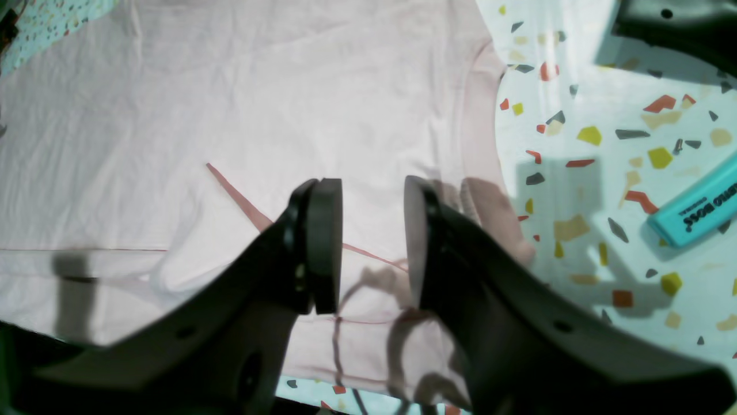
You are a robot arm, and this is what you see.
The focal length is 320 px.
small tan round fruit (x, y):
not in this picture
teal highlighter pixel:
(696,202)
depth of the surface at (717,232):
17.8cm
